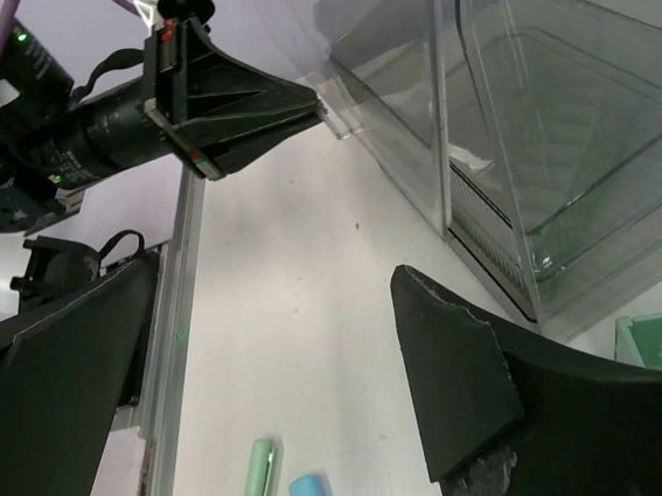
State whether the green marker near (263, 449) appears left or right of the gripper. Answer: Left.
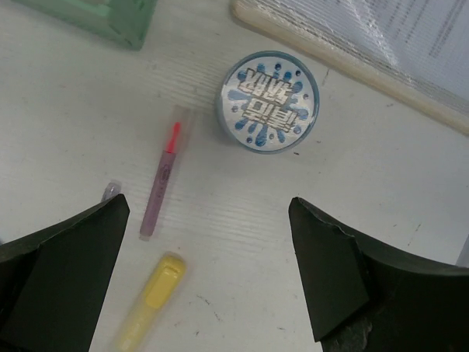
State whether the yellow marker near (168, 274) appears left or right of the gripper. Answer: Left.
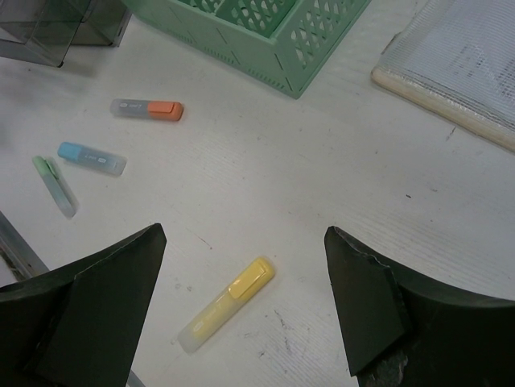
State whether the pen near (47, 172) appears left or right of the gripper. Answer: Left.
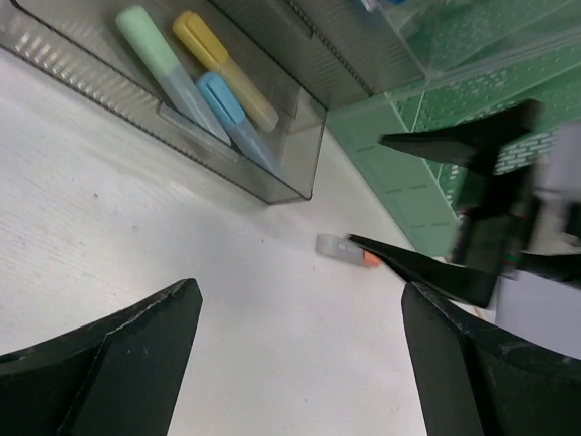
State whether the yellow pen near (191, 29) appears left or right of the gripper. Answer: Left.
